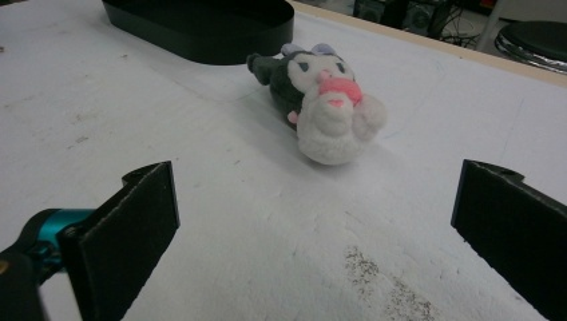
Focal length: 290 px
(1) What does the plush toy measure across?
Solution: About 57 mm
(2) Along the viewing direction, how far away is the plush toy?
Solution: About 165 mm
